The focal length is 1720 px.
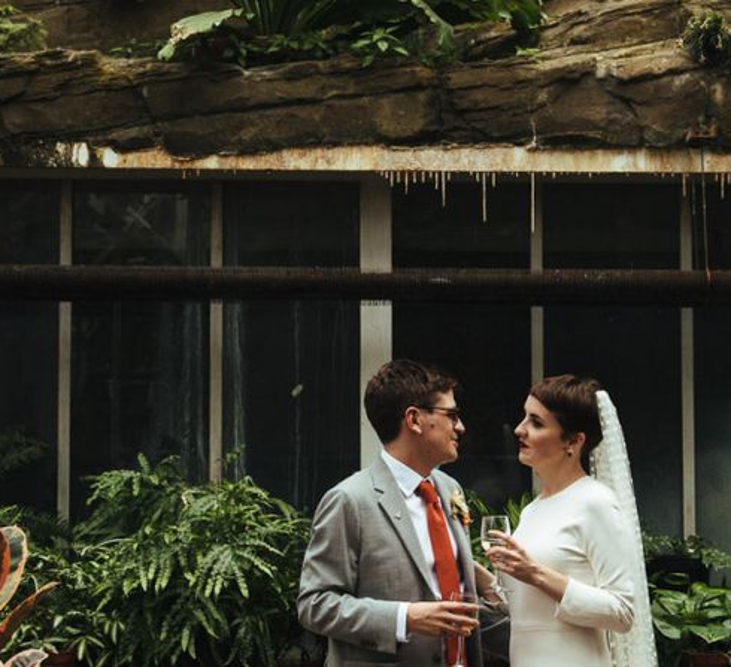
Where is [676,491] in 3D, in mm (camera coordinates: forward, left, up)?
(9034, -1634, -832)

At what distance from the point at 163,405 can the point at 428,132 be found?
204 cm

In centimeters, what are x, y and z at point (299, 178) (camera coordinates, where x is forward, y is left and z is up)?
(903, 35, 81)

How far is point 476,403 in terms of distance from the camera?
9.09 meters

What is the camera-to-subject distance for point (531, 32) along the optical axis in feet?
29.5

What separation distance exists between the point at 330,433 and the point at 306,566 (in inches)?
143

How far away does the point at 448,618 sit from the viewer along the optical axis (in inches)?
205

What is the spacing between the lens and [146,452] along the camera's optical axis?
29.9 ft

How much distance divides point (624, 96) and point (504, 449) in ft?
6.42

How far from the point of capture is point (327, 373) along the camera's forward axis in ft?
29.9

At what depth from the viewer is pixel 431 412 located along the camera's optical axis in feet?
18.2

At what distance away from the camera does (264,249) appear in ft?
30.1

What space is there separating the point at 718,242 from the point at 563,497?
12.8 ft

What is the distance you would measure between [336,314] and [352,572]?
3752mm

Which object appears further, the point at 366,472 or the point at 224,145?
the point at 224,145

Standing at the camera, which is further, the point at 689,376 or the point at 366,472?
the point at 689,376

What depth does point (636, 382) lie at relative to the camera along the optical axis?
9.07m

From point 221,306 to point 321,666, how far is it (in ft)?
6.62

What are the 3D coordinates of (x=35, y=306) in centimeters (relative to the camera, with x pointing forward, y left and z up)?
(920, 175, 14)

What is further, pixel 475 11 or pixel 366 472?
pixel 475 11

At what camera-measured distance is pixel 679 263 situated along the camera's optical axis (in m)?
9.06
